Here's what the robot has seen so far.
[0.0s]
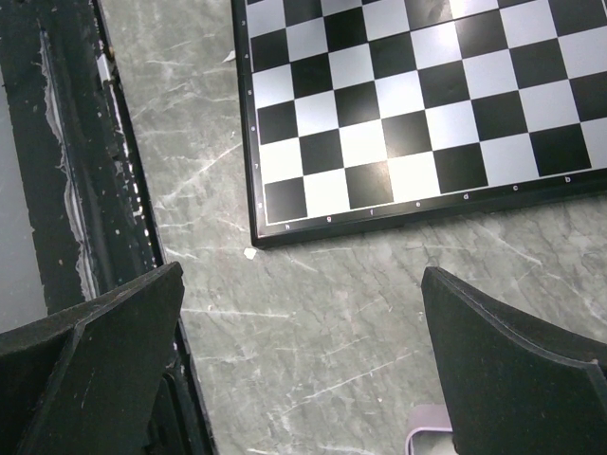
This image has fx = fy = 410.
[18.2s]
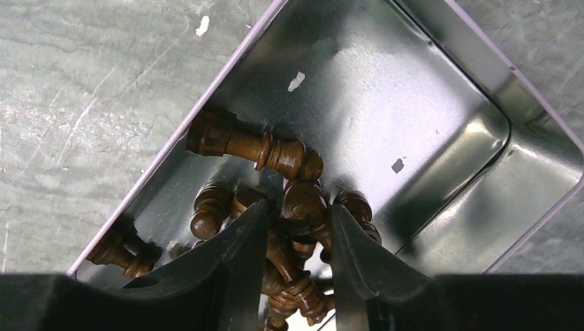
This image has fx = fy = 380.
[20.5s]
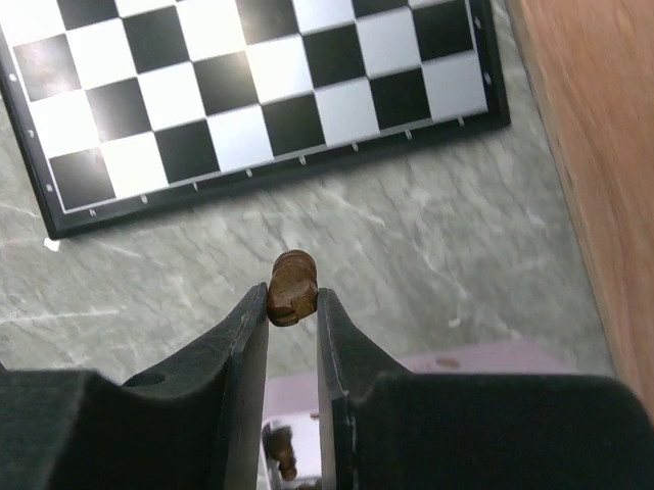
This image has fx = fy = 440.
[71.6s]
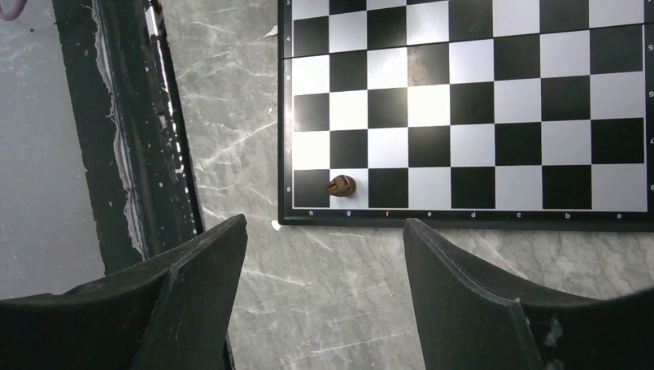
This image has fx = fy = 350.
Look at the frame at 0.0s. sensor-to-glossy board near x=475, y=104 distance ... 0.281m
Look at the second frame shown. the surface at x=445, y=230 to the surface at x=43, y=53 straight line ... 0.182m
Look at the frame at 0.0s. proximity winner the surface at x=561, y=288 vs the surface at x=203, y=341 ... The surface at x=561, y=288
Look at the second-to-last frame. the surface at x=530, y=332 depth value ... 0.302m
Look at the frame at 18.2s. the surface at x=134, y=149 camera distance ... 0.166m
